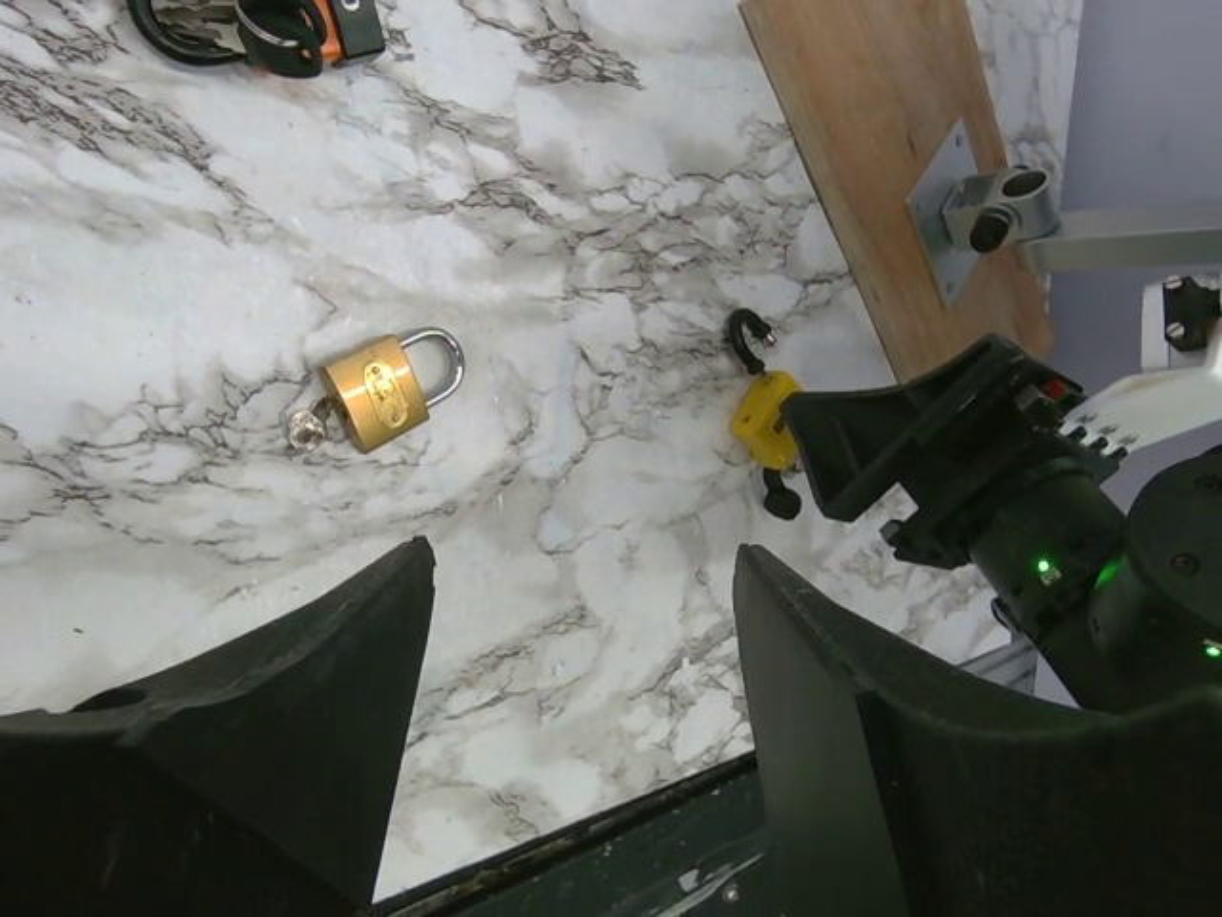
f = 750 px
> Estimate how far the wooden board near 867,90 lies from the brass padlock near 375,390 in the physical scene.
377mm
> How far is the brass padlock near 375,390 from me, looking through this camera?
280mm
